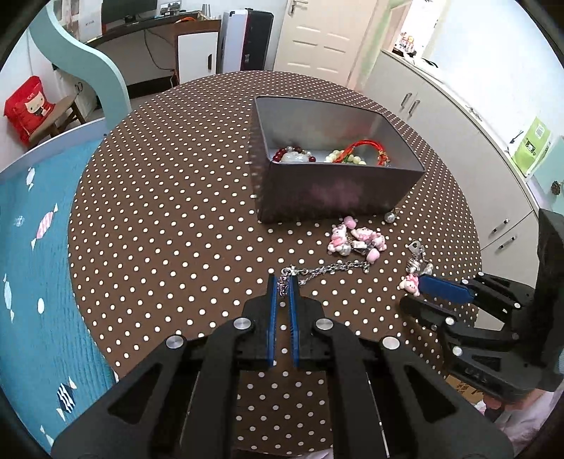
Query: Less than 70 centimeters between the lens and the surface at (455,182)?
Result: yes
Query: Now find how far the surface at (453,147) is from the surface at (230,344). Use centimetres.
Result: 104.6
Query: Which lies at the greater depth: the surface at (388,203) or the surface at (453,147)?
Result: surface at (453,147)
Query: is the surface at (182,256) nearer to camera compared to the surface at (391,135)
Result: yes
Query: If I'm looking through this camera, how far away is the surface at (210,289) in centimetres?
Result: 14.4
